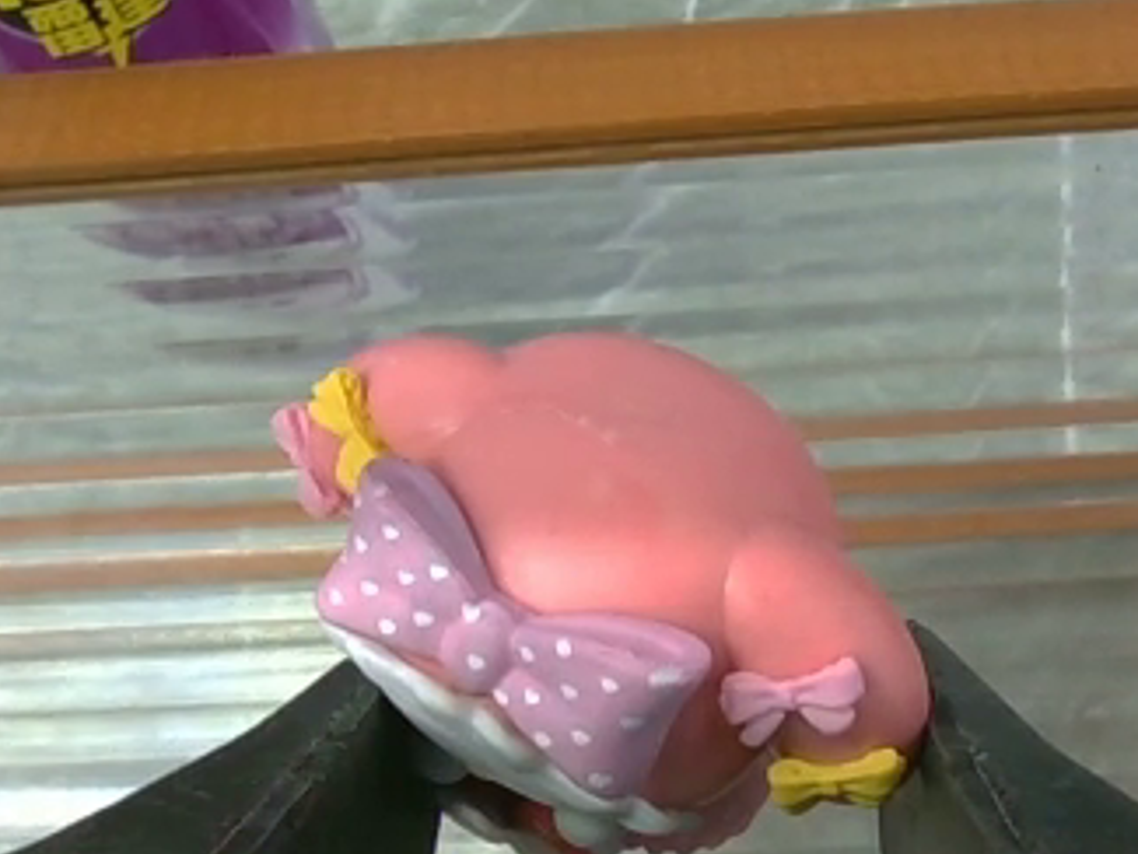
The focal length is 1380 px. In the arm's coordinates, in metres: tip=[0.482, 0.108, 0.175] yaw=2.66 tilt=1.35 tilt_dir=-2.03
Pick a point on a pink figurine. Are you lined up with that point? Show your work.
Pink figurine: pixel (593, 579)
Going straight down, the gripper lands at: (661, 656)
Gap right in the image ≈ -0.002 m
Gap up in the image ≈ -0.005 m, ignoring height (the point only appears above the landing spot because of the viewpoint)
Image right, in the arm's axes = (cos(yaw), sin(yaw)) = (cos(2.66), sin(2.66)) = (-0.886, 0.463)
Image up, in the arm's axes = (-sin(yaw), cos(yaw)) = (-0.463, -0.886)
Move = gap right × image right + gap up × image up = -0.002 × (-0.886, 0.463) + (-0.005) × (-0.463, -0.886) = (0.004, 0.004) m
New position = tip + move = (0.482, 0.108) + (0.004, 0.004) = (0.486, 0.112) m
Length of the move = √(0.004² + 0.004²) = 0.006 m
Lined up (within 0.02 m)? 0.006 < 0.02, so yes
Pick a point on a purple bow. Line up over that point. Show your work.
Purple bow: pixel (593, 687)
Going straight down, the gripper lands at: (661, 656)
Gap right in the image ≈ -0.001 m
Gap up in the image ≈ -0.015 m
Image right, in the arm's axes = (cos(yaw), sin(yaw)) = (cos(2.66), sin(2.66)) = (-0.886, 0.463)
Image up, in the arm's axes = (-sin(yaw), cos(yaw)) = (-0.463, -0.886)
Move = gap right × image right + gap up × image up = -0.001 × (-0.886, 0.463) + (-0.015) × (-0.463, -0.886) = (0.008, 0.013) m
New position = tip + move = (0.482, 0.108) + (0.008, 0.013) = (0.490, 0.121) m
Length of the move = √(0.008² + 0.013²) = 0.015 m
Lined up before moving (within 0.02 m)? 0.015 < 0.02, so yes
